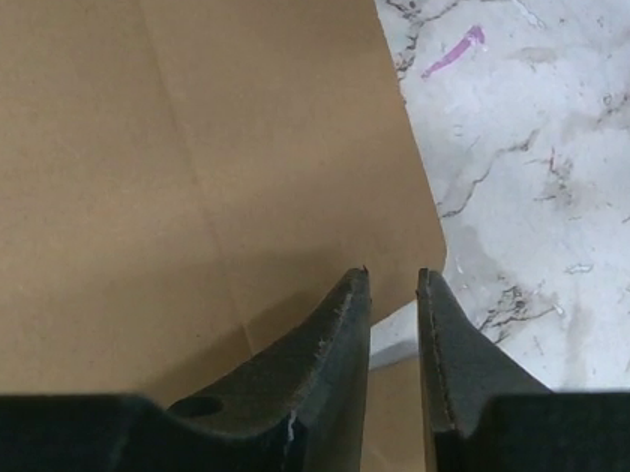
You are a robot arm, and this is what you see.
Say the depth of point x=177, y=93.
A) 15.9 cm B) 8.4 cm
A)
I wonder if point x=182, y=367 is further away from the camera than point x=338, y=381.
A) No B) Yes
B)
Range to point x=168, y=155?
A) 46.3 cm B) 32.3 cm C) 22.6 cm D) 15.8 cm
D)
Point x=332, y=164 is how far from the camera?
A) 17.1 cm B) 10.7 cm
A)
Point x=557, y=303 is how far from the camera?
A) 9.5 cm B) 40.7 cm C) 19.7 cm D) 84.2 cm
C)
